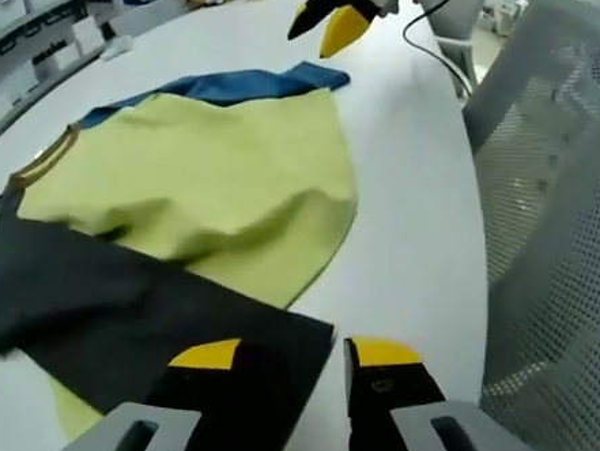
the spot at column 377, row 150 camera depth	212 millimetres.
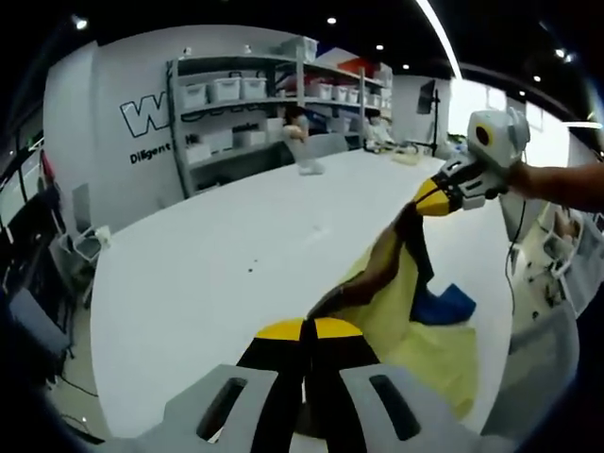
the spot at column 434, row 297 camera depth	328 millimetres.
